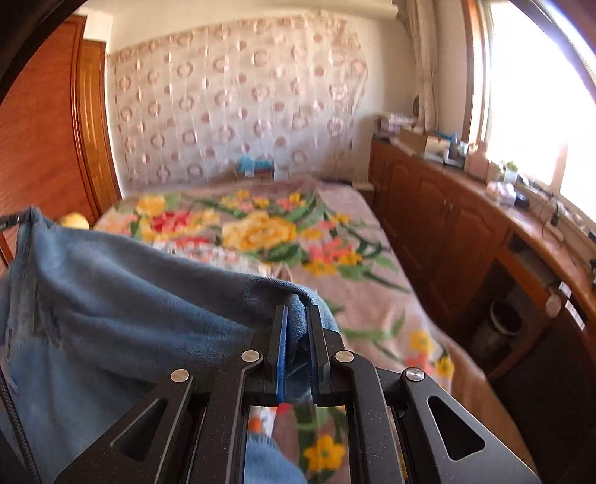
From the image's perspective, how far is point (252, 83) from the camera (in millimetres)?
1413

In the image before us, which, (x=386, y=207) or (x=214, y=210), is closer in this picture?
(x=214, y=210)

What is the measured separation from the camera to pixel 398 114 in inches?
64.68

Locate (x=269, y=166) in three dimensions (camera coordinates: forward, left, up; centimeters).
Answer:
(170.6, 21.4, 67.7)

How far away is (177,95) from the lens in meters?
1.343

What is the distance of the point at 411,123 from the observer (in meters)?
1.435

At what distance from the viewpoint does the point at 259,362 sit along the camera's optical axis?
72mm

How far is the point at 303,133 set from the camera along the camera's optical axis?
5.557 feet

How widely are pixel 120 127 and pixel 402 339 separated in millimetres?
2395

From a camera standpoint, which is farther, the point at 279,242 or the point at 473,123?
the point at 473,123

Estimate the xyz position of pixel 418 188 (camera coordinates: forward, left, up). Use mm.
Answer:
(1251, -759, 404)

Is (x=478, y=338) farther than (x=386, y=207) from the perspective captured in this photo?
No

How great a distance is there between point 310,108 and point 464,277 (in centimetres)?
160.6

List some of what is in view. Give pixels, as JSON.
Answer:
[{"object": "pants", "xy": [130, 298]}]

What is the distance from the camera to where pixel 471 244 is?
85.1 cm

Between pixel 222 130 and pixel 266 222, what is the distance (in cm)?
125.5

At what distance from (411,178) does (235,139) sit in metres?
1.370

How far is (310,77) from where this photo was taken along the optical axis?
4.657 ft
